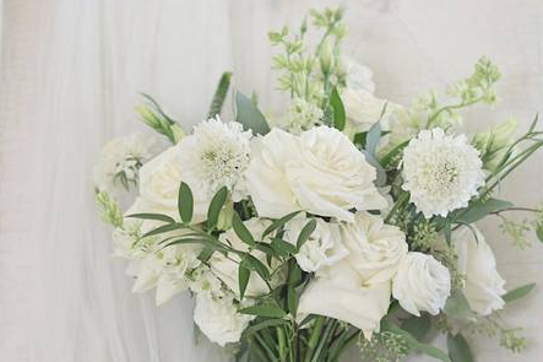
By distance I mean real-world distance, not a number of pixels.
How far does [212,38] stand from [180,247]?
290 millimetres

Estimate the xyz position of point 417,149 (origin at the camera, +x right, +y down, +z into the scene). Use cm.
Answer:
(13, -3, 86)

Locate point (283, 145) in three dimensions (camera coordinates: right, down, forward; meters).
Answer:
(0.01, -0.03, 0.85)

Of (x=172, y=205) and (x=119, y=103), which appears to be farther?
(x=119, y=103)

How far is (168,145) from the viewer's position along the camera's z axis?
1.02 metres

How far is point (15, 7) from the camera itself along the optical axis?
42.8 inches

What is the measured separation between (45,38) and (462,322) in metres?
0.56

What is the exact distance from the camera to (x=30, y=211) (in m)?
1.02

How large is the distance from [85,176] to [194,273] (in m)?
0.19

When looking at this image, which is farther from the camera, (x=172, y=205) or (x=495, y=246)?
(x=495, y=246)

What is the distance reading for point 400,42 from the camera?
3.70 feet

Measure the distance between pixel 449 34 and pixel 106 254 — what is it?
1.59 feet

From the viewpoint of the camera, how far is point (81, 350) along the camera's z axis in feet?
3.12

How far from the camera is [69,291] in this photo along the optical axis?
3.16 ft

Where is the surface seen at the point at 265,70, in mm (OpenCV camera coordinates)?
(-8, -127, 1090)

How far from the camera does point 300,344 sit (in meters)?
0.95

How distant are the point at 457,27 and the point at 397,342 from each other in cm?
42

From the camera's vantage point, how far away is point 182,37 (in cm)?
107

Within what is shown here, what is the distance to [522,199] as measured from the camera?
3.49 ft

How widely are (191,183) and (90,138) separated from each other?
21 centimetres
